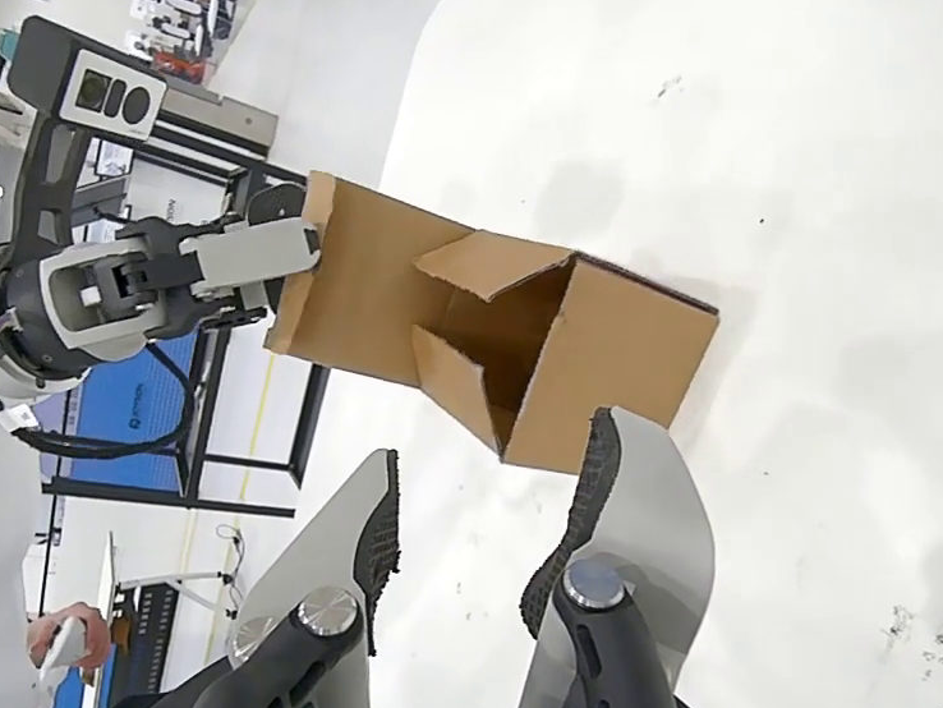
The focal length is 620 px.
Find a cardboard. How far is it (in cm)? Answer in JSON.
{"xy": [519, 338], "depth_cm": 30.1}
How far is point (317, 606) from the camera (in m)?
0.091
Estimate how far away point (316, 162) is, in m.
3.053
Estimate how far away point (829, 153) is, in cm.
22.3
